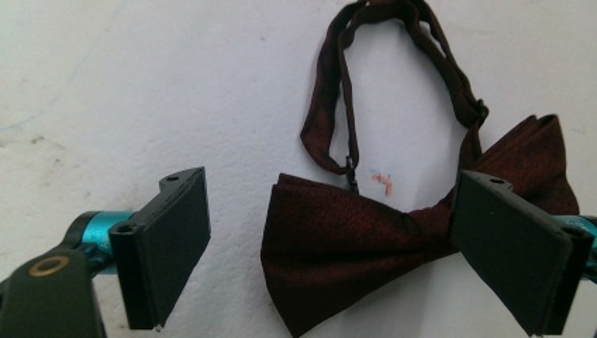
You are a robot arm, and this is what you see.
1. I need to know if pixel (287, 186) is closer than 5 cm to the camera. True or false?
false
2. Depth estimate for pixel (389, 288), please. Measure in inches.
Roughly 4.8 in.
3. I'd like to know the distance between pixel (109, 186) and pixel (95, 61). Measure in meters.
Roughly 0.066 m in a straight line.
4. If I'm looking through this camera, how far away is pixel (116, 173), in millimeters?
I'd say 132 mm.
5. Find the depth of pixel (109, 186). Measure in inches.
I'd say 5.1 in.
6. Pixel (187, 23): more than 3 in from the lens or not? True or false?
true
